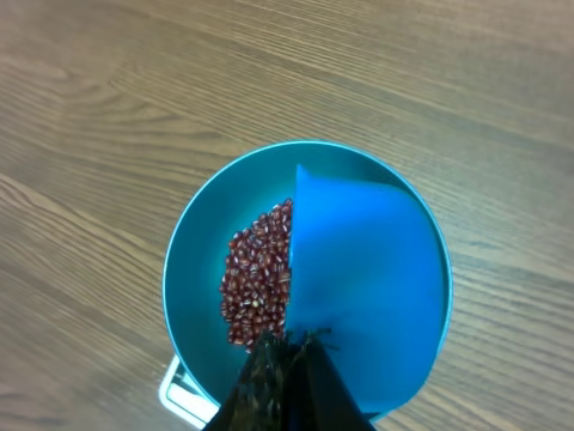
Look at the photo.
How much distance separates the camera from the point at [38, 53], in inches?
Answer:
Its depth is about 16.3in.
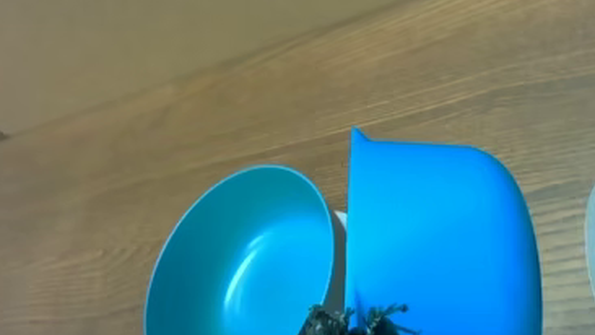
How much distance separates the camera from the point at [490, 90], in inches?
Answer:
Its depth is about 17.5in.
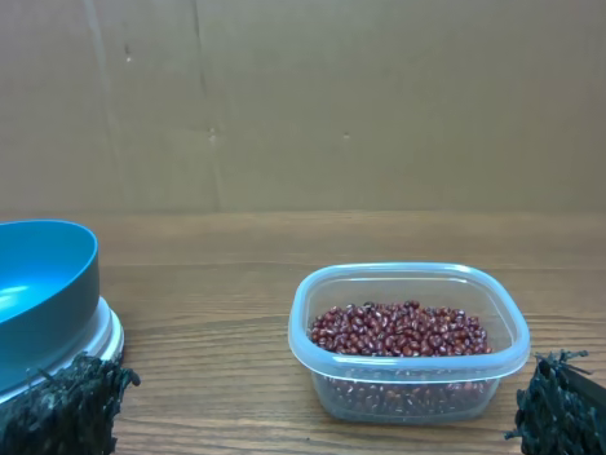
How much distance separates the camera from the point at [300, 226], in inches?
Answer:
Its depth is about 23.0in.
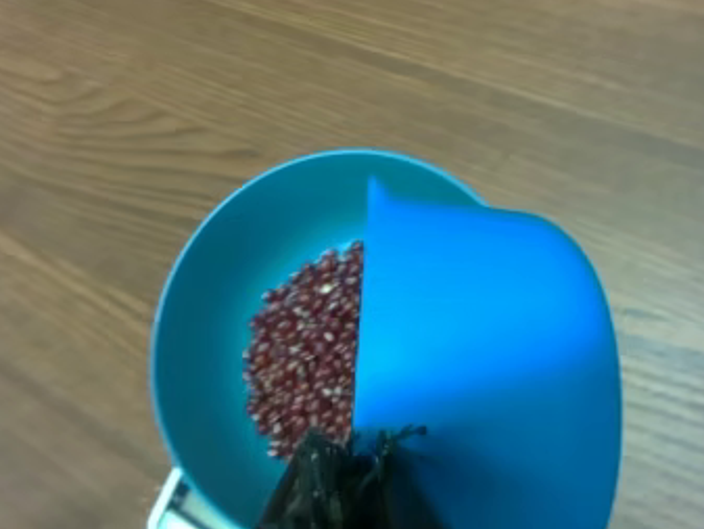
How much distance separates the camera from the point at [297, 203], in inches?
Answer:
Its depth is about 12.9in.
